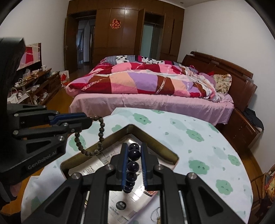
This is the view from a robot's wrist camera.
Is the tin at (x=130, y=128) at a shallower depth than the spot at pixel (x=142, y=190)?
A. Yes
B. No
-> B. No
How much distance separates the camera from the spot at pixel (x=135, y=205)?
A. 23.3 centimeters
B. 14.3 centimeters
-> B. 14.3 centimeters
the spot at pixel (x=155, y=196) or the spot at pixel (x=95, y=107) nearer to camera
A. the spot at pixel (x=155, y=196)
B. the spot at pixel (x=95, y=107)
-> A. the spot at pixel (x=155, y=196)
